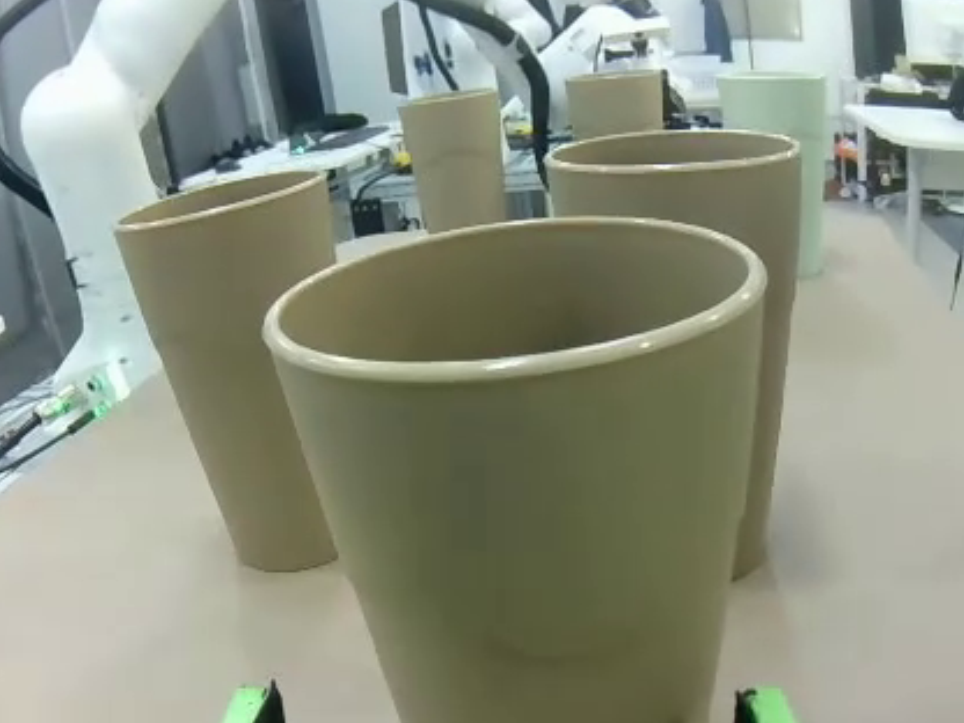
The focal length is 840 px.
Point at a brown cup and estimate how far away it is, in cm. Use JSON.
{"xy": [214, 253], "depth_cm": 28.1}
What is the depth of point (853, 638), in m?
0.263
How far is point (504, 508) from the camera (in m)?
0.121
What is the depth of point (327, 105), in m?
6.311
